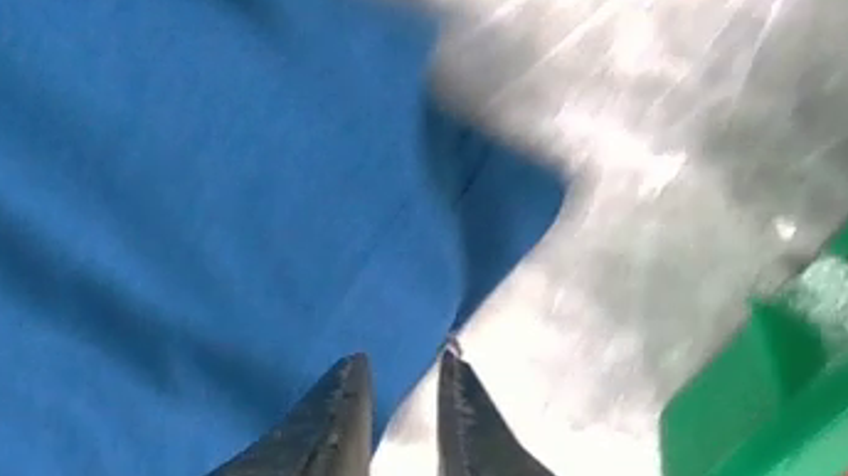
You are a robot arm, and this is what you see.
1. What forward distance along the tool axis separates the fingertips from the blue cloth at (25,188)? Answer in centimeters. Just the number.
7.1
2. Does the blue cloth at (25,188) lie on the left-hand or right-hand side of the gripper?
left
